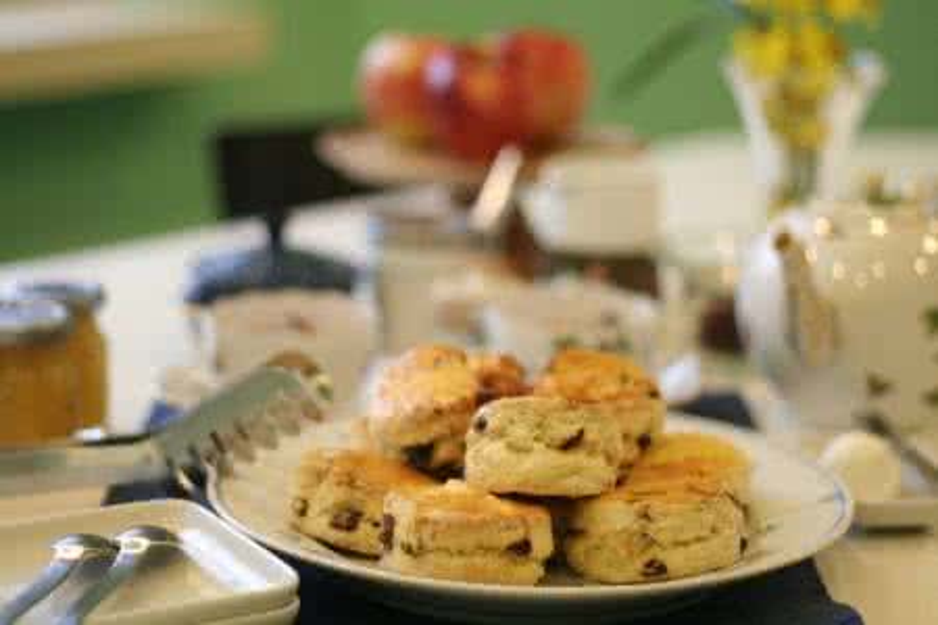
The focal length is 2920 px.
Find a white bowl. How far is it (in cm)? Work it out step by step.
Location: (570, 321)
Edges: (482, 319), (661, 321)
Apparent size = sqrt((661 - 482)**2 + (321 - 319)**2) = 179 px
True size ~ 8.4 cm
Distance from the camera = focal length * true size / apparent size = 2920 * 8.4 / 179 = 137.0 cm
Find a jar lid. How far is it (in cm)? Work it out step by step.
Location: (65, 292)
Edges: (13, 286), (103, 298)
Apparent size = sqrt((103 - 13)**2 + (298 - 286)**2) = 91 px
True size ~ 3.9 cm
Distance from the camera = focal length * true size / apparent size = 2920 * 3.9 / 91 = 125.1 cm
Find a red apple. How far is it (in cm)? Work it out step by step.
Location: (507, 92)
Edges: (434, 109), (588, 71)
Apparent size = sqrt((588 - 434)**2 + (109 - 71)**2) = 159 px
True size ~ 9.7 cm
Distance from the camera = focal length * true size / apparent size = 2920 * 9.7 / 159 = 178.1 cm
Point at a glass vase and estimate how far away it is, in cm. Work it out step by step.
Location: (826, 121)
Edges: (757, 184), (876, 55)
Apparent size = sqrt((876 - 757)**2 + (184 - 55)**2) = 176 px
True size ~ 9.6 cm
Distance from the camera = focal length * true size / apparent size = 2920 * 9.6 / 176 = 159.3 cm
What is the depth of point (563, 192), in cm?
153.9
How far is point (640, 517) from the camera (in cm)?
104.1
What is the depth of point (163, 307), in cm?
161.2
